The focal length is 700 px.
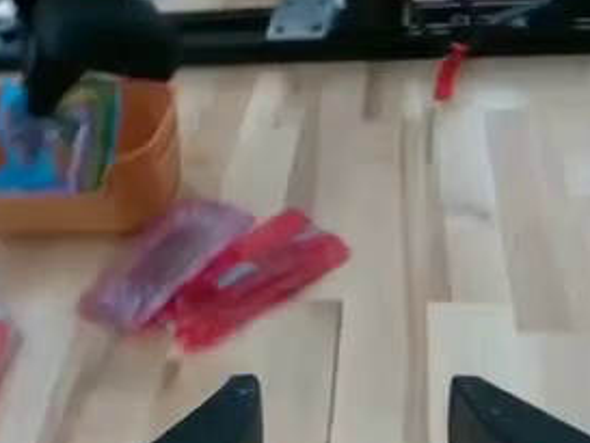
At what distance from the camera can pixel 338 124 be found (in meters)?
0.516

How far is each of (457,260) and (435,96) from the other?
18.3cm

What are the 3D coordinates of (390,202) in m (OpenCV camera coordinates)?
(0.059, -0.011, 0.437)

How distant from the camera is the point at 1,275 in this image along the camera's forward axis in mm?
417

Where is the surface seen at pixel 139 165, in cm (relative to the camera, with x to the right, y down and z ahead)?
(-8.8, -3.1, 40.1)

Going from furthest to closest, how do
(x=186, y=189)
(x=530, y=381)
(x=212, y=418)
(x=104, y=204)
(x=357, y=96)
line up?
(x=357, y=96) → (x=186, y=189) → (x=104, y=204) → (x=530, y=381) → (x=212, y=418)

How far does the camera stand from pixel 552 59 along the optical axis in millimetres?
560

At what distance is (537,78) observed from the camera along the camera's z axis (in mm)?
538

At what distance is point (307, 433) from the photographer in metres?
0.309

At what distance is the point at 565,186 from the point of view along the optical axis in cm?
43.2

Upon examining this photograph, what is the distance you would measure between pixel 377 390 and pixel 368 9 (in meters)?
0.356

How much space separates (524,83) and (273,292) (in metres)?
0.280

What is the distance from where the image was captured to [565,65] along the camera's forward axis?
552 mm

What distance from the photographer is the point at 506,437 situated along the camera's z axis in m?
0.081

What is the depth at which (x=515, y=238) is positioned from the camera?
39.8cm

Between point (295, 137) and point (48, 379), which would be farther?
point (295, 137)

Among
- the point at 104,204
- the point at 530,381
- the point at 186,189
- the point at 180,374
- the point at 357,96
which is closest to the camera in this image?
the point at 530,381

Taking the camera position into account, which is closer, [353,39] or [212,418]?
[212,418]

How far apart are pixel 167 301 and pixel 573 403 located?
21.1 centimetres

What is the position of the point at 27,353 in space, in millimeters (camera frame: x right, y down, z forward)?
(-142, 70, 364)

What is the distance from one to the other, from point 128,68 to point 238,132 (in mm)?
189

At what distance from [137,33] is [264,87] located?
9.75 inches

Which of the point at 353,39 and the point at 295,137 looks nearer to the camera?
the point at 295,137
